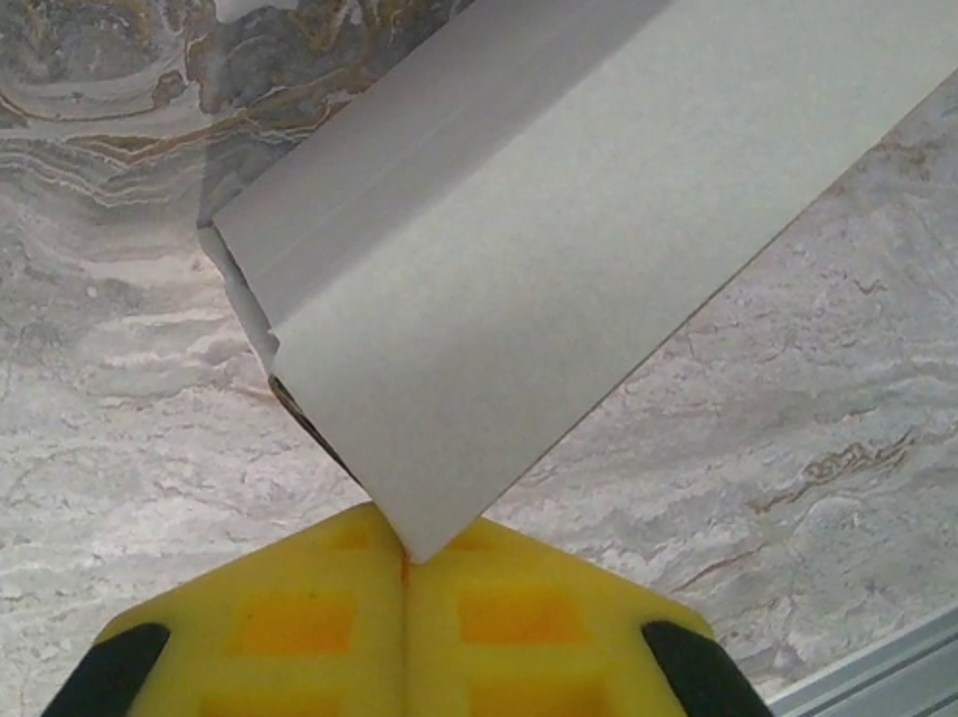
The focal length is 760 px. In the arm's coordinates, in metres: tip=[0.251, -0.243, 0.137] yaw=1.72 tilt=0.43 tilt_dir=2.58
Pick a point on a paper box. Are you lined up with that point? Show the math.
Paper box: pixel (592, 222)
Spot straight below the gripper: (271, 332)
Gap right in the picture ≈ 0.022 m
Gap up in the picture ≈ 0.040 m
Picture right, in the arm's axes = (cos(yaw), sin(yaw)) = (cos(1.72), sin(1.72)) = (-0.149, 0.989)
Picture up, in the arm's axes = (-sin(yaw), cos(yaw)) = (-0.989, -0.149)
Move = gap right × picture right + gap up × picture up = 0.022 × (-0.149, 0.989) + 0.040 × (-0.989, -0.149) = (-0.043, 0.016) m
Target = tip + move = (0.251, -0.243) + (-0.043, 0.016) = (0.208, -0.227) m
Length of the move = √((-0.043)² + 0.016²) = 0.046 m
Lined up (within 0.02 m)? 0.046 ≥ 0.02, so no
